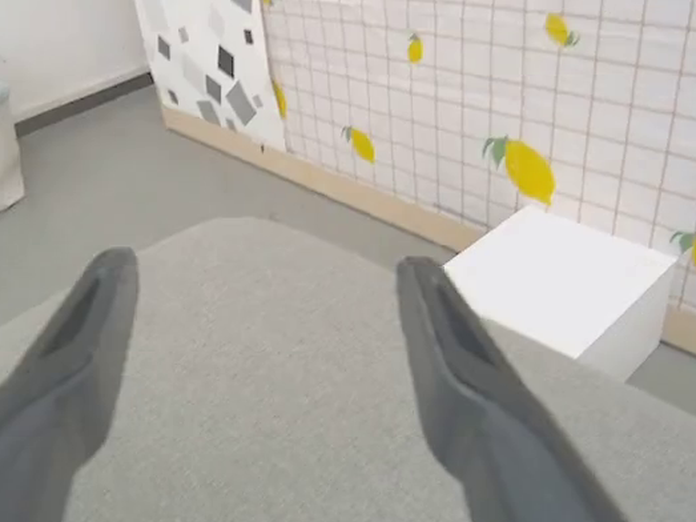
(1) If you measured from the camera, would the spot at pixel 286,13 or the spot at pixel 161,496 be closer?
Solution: spot at pixel 161,496
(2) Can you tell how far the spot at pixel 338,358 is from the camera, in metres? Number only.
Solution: 0.48
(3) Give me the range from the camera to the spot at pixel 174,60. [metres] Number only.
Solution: 1.61
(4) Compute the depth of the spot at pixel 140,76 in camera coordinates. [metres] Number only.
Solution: 2.10
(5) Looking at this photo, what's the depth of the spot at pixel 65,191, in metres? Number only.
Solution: 1.61
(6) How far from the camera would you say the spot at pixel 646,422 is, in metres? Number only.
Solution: 0.43
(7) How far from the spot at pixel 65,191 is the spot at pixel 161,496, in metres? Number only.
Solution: 1.40
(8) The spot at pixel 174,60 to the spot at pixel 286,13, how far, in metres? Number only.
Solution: 0.51
